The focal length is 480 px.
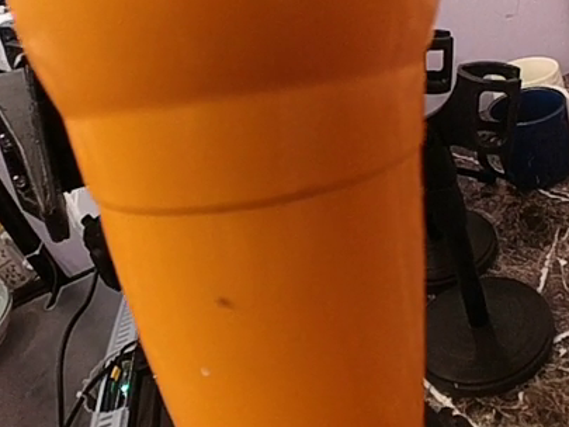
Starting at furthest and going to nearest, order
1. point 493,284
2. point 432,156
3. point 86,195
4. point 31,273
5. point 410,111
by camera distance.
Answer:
point 31,273 → point 86,195 → point 493,284 → point 432,156 → point 410,111

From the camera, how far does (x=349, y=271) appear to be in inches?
2.27

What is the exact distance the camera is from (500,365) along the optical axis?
11.96 inches

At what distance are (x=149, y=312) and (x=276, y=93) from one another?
34 millimetres

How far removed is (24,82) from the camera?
0.171 metres

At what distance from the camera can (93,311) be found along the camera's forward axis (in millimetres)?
653

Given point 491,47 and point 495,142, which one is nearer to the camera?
point 495,142

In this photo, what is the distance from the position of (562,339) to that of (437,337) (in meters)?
0.098

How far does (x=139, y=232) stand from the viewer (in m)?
0.057

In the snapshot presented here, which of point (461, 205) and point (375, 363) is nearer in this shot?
point (375, 363)

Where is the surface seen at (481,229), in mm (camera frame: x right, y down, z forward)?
(189, 17, 438)

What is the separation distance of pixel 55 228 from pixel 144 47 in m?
0.126

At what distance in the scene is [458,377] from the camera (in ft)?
1.033

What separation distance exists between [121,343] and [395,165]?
0.565 metres

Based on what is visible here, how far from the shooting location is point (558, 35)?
0.682 m

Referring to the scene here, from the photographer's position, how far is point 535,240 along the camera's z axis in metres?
0.410

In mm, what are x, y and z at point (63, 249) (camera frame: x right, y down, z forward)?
(-374, 62, 759)

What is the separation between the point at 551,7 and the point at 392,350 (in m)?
0.812

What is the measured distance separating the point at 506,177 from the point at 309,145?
50.6cm

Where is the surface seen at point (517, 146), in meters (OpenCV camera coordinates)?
(0.236, -0.067, 0.447)

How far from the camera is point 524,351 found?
305 millimetres

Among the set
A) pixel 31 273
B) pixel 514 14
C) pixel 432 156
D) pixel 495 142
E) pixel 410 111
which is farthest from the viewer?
pixel 31 273
